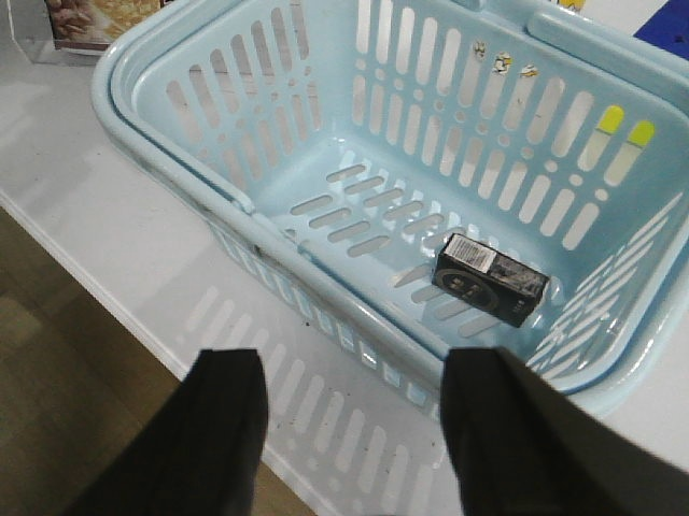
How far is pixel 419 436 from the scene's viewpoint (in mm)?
368

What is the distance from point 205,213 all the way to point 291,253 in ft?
0.175

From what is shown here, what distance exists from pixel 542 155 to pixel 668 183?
8.5cm

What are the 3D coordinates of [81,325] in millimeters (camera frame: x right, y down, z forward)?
(-630, 193, 1297)

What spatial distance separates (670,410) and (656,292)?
20.9 cm

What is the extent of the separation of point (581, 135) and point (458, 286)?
132 mm

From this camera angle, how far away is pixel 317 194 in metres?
0.471

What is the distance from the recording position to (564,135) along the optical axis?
13.80 inches

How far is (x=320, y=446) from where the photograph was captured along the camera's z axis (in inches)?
14.46

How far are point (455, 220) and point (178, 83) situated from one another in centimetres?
24.6

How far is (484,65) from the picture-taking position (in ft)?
1.164

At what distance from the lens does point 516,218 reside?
42.9 centimetres

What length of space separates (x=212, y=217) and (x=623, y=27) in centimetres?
54.6

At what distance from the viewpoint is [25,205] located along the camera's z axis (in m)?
0.481

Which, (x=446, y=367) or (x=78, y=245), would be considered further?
(x=78, y=245)

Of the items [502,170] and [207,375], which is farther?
[502,170]

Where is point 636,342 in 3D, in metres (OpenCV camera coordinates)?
(0.115, 0.038, 0.207)

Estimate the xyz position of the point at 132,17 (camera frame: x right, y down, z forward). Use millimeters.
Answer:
(-205, -224, 526)

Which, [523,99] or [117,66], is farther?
[523,99]

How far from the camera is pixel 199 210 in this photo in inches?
10.22

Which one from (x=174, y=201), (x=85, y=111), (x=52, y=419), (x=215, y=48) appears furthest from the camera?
(x=52, y=419)

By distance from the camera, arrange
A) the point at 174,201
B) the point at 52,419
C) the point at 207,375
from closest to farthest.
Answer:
1. the point at 207,375
2. the point at 174,201
3. the point at 52,419

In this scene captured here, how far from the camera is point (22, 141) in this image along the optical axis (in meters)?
0.520
